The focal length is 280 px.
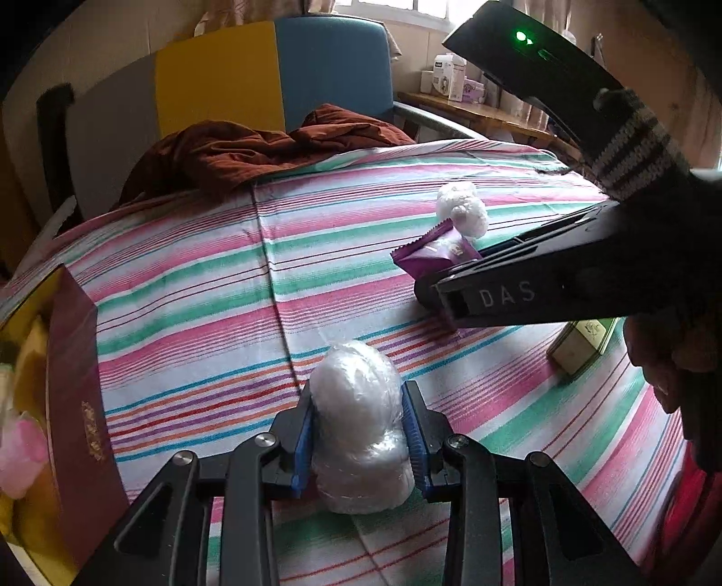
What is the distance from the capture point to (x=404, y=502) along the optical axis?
9.6 cm

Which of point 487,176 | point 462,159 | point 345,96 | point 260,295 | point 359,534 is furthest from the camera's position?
point 345,96

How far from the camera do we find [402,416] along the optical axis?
101 mm

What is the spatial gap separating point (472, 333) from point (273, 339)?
115 mm

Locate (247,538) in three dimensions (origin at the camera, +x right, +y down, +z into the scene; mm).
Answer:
(-22, 44, 38)

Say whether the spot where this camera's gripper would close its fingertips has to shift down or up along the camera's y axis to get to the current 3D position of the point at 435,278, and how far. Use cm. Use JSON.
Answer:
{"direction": "up", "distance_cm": 5.5}

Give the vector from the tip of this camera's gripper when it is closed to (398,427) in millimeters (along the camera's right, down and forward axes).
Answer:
(15, 7, -32)

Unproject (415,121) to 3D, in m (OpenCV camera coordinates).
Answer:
(0.173, -0.604, 0.693)

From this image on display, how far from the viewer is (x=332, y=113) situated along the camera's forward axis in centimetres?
48.4

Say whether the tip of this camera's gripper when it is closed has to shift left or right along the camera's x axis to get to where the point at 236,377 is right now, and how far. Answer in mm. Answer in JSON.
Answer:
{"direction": "left", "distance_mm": 63}

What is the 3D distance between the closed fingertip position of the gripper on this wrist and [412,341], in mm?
41

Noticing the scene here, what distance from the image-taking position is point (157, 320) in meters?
0.15

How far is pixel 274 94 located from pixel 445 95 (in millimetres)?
722

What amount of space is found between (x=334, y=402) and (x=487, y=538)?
66mm

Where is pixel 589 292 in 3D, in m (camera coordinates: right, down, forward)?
(0.052, -0.005, 0.046)

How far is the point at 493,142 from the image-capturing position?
390 mm

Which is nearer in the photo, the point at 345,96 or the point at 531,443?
the point at 531,443

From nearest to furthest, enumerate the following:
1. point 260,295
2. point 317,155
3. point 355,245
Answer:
1. point 260,295
2. point 355,245
3. point 317,155

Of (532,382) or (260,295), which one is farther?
(260,295)

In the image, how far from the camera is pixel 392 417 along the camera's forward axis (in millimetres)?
98

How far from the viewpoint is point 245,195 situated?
25.5cm

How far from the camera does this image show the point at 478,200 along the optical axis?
0.652 ft

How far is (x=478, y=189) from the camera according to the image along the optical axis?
295 millimetres

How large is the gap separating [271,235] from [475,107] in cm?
108.3

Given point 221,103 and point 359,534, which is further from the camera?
point 221,103

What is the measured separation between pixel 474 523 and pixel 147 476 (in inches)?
5.65

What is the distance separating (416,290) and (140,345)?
18.2 centimetres
